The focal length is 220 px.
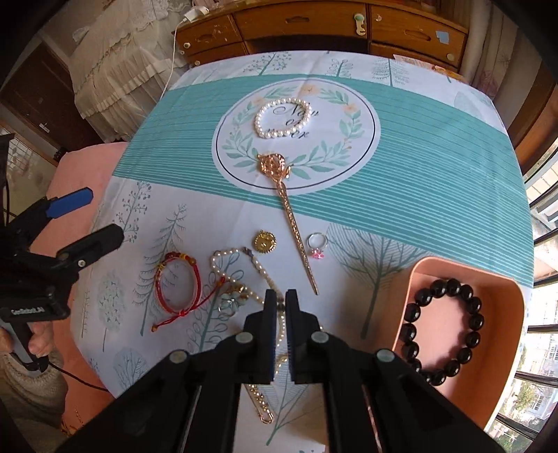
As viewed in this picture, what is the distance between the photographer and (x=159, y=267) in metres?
0.200

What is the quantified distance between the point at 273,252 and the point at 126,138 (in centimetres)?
193.1

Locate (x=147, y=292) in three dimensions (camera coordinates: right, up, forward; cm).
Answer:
(-15.1, -6.0, 20.5)

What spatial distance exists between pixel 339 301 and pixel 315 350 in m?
0.096

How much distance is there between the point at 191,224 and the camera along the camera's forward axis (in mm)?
214

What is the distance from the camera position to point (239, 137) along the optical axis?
0.773 feet

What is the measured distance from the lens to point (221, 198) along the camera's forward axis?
21.4 cm

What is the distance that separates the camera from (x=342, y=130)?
205 millimetres

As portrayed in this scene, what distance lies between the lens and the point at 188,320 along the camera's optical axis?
0.606ft

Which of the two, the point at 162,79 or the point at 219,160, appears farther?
the point at 162,79

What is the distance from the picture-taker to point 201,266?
19.7cm

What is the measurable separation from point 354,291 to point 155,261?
8.22 inches

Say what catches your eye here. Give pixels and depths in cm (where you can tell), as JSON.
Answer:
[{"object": "black bead bracelet", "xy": [453, 331]}, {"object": "peach tray", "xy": [502, 366]}, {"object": "gold hairpin", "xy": [289, 213], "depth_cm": 18.5}, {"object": "red cord bracelet", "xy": [178, 291]}, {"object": "counter", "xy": [436, 195], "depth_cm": 16.2}, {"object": "long pearl necklace", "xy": [260, 270]}]

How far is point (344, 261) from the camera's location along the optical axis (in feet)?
0.551

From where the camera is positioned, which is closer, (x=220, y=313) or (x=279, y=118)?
(x=220, y=313)

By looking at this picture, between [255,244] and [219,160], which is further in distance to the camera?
[219,160]

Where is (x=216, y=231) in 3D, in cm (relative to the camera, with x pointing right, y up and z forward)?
(-6.3, 0.9, 20.4)

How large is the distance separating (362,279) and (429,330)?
2.99 inches
